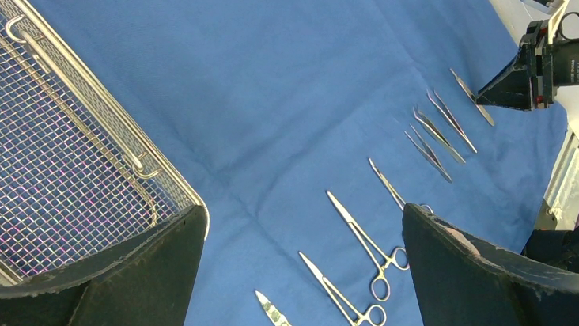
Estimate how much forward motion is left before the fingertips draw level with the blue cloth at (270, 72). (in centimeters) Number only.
22.7
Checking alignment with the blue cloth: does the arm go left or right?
left
